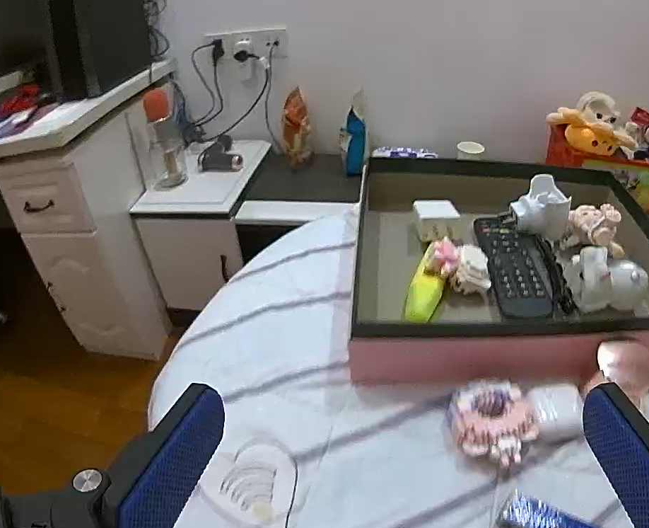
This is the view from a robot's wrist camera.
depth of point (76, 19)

Estimated at 811 millimeters.

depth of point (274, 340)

Estimated at 332 millimeters.

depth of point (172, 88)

Estimated at 1217 millimeters.

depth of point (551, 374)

Estimated at 273 millimeters.

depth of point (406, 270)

Estimated at 382 millimeters.

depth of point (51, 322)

Estimated at 1403 millimeters.

